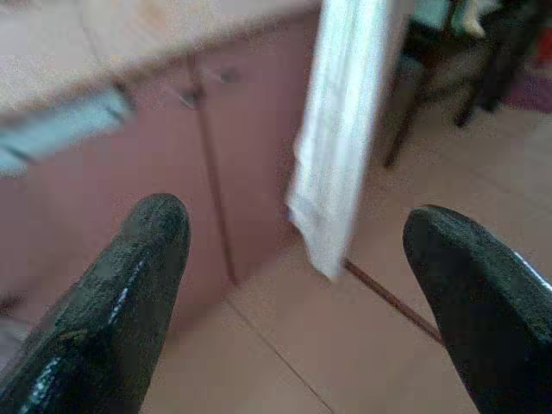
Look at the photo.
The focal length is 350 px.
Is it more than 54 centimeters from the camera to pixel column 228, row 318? yes
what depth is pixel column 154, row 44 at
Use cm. Roughly 31.8 centimeters from the viewpoint.
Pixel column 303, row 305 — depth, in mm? It's 876 millimeters away.
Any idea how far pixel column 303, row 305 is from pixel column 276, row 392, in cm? Straight line: 20.3 centimeters.
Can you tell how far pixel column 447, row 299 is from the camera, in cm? That's 8.3 centimeters.
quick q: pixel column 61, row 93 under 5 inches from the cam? no
